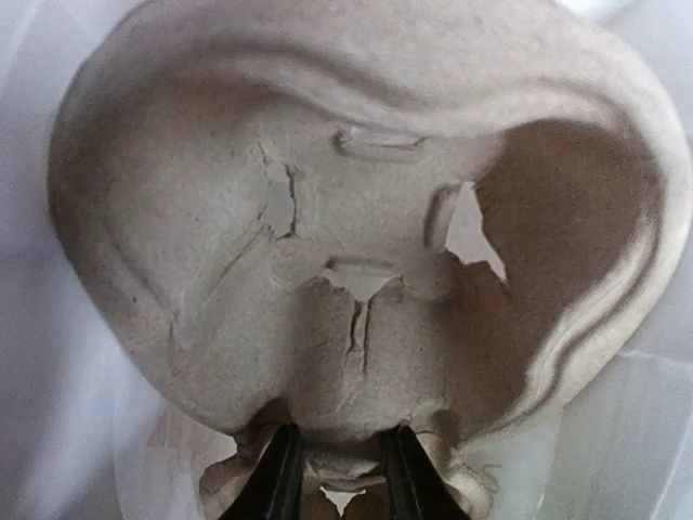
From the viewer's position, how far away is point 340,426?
0.298 ft

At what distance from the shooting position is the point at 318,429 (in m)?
0.090

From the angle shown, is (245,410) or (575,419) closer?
(245,410)

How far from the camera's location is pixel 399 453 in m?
0.077

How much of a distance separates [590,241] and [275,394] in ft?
0.329

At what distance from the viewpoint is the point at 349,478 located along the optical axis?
87 millimetres

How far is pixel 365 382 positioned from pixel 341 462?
24mm

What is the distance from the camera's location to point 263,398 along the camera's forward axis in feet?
0.330

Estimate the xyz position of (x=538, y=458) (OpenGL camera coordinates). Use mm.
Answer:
(122, -127, -184)

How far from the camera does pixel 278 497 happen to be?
0.204 feet

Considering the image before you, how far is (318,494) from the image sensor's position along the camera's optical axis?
0.086 meters

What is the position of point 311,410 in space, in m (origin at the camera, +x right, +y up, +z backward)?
(-0.009, -0.043, -0.095)

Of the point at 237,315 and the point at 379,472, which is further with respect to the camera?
the point at 237,315

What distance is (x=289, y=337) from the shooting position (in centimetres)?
10.8

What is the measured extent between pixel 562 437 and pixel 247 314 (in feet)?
0.674

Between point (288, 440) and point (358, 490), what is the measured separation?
0.027m

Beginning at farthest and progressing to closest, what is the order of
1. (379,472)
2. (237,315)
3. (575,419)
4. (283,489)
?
1. (575,419)
2. (237,315)
3. (379,472)
4. (283,489)

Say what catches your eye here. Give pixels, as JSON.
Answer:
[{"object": "pulp tray", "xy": [324, 217]}]
